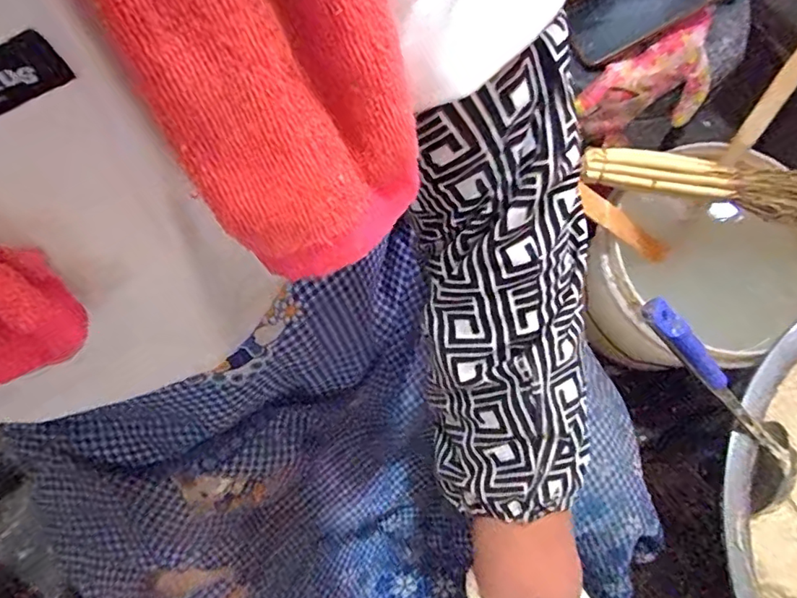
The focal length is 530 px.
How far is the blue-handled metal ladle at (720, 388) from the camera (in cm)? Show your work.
Edges: (659, 297), (779, 503)
True size ≈ 21.8 cm
Size in the image = sqrt((779 - 659)^2 + (503 - 297)^2) = 238 px
Distance = focal length * true size / size in the image = 530 * 21.8 / 238 = 48.5 cm
